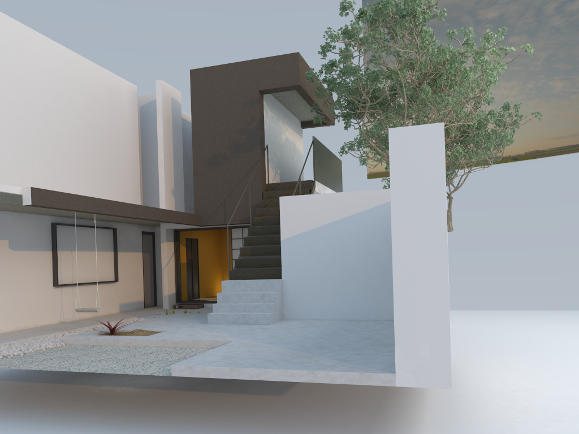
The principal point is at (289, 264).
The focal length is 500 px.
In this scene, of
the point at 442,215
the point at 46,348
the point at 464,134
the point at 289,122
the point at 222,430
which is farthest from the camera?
the point at 464,134

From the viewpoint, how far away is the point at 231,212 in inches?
462

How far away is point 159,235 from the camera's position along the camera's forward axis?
13.6 meters

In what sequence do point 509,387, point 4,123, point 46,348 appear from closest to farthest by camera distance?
point 509,387, point 46,348, point 4,123

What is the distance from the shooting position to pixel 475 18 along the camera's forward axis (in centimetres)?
2063

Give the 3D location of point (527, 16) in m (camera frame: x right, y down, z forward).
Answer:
(9.27, -9.68, 19.47)

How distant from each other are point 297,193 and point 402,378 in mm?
7260

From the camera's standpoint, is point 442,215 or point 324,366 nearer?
point 442,215

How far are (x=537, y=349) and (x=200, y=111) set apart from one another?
8.98 metres

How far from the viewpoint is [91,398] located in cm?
693

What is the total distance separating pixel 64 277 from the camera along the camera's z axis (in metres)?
10.3

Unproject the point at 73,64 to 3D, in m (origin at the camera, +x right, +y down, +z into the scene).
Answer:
(-4.67, -4.31, 10.78)

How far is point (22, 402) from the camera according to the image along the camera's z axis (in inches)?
268

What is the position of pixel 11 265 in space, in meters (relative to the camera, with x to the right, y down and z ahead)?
(-5.08, 0.03, 9.11)

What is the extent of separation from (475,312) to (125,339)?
38.9 ft

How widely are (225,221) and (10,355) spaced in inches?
235

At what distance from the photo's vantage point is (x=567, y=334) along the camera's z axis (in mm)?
11099

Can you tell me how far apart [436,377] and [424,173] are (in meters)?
1.82

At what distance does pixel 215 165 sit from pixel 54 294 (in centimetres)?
455

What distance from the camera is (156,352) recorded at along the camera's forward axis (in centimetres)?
673

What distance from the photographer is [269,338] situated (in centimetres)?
693

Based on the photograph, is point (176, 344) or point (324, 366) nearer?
point (324, 366)

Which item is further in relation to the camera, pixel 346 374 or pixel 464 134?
pixel 464 134
